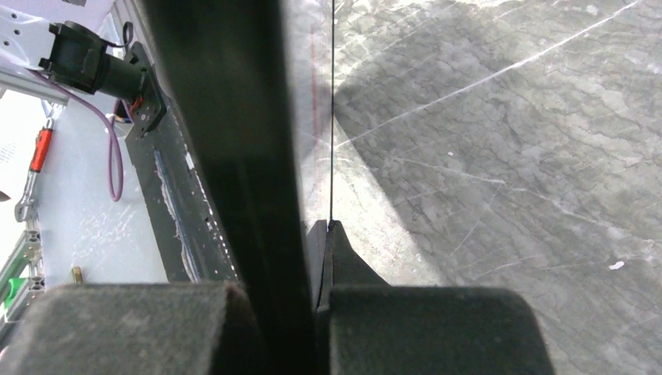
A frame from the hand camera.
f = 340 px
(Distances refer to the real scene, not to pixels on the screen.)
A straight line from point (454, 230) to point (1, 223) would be 122.4 centimetres long.
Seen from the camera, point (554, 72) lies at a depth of 24.3 centimetres.
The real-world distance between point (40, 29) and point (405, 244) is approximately 53.3 centimetres.
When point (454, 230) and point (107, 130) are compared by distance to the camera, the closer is point (454, 230).
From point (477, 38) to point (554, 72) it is 6.7 centimetres.
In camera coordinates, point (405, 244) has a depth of 28.4 centimetres.
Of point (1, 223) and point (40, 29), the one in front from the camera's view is point (40, 29).
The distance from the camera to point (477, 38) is 27.8 centimetres.
